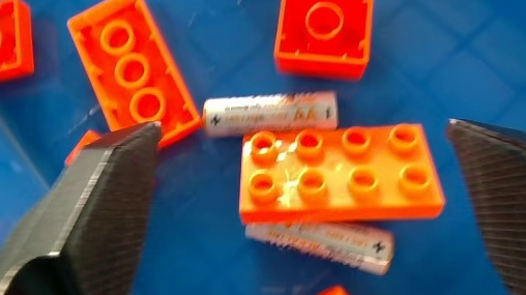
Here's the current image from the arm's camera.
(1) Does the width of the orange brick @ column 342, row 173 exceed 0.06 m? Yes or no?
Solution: No.
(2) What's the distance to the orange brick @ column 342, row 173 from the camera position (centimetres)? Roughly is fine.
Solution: 12
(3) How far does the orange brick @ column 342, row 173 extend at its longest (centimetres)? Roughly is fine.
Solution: 6
